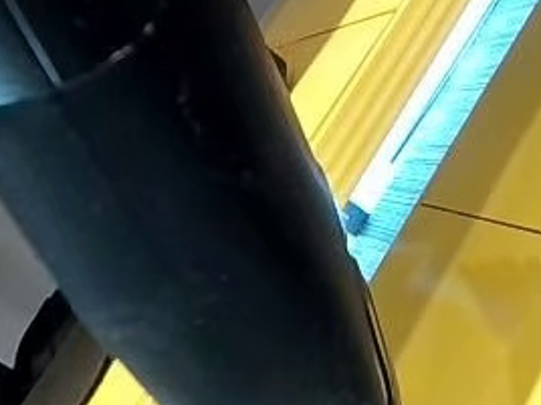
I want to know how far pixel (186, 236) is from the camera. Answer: 2.5 in
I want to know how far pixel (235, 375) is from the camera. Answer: 2.8 in
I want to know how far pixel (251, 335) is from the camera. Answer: 2.8 in
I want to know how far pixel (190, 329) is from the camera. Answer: 2.7 in
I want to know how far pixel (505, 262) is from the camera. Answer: 25.7 in
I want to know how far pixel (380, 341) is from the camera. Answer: 3.6 in
